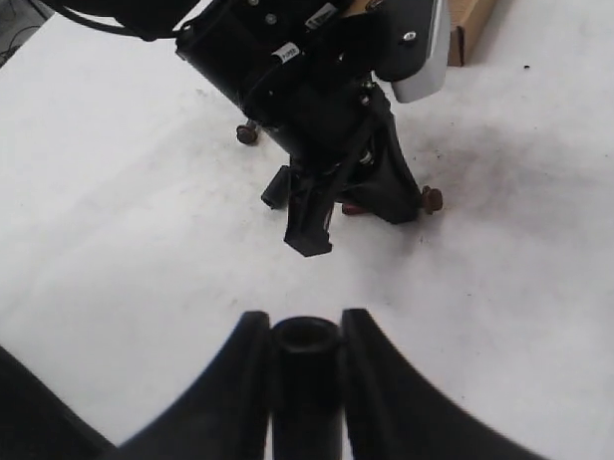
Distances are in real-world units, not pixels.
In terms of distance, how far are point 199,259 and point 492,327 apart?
22.5 cm

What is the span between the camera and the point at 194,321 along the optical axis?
1.212 feet

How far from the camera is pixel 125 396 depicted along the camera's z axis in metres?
0.358

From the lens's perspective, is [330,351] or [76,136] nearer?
[330,351]

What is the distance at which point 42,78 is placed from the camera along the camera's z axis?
24.80 inches

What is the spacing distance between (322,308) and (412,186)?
0.103m

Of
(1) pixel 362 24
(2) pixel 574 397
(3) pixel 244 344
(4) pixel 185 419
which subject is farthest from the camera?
(2) pixel 574 397

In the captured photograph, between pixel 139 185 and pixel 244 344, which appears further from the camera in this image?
pixel 139 185

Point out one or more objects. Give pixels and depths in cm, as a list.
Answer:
- black sleeve (304, 392): 10.7 cm

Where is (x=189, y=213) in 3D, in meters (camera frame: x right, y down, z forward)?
(-0.103, -0.014, 0.426)

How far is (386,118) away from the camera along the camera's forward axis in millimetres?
282

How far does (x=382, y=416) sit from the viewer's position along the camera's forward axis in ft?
0.246

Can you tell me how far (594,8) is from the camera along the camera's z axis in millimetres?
386

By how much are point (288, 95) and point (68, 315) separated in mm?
296

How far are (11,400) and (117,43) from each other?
435mm

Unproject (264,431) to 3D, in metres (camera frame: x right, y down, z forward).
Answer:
(-0.009, 0.042, 0.104)

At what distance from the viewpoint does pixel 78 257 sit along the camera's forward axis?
44.4 centimetres

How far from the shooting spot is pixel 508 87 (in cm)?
37.7
